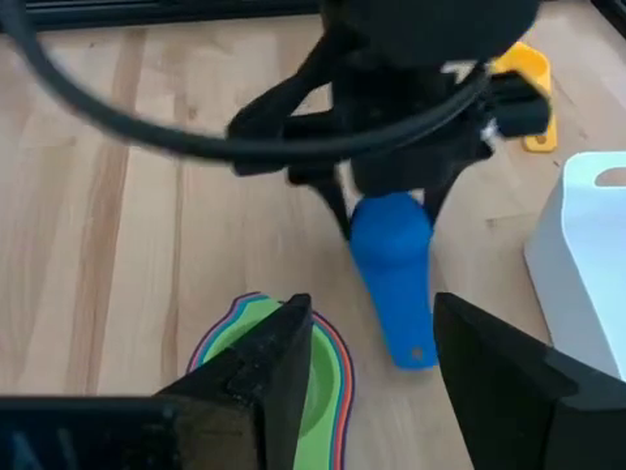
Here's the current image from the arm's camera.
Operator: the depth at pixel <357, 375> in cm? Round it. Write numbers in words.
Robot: Twenty-six centimetres
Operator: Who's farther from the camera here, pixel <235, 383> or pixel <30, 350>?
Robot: Pixel <30, 350>
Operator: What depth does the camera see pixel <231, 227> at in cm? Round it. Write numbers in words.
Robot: Thirty-two centimetres
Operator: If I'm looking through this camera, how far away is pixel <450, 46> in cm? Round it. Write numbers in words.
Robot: Fourteen centimetres
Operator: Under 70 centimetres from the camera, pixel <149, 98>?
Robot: Yep
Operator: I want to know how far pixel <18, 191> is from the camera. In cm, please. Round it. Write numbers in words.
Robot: Thirty-four centimetres
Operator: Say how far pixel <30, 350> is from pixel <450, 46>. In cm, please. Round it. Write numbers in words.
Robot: Twenty-nine centimetres
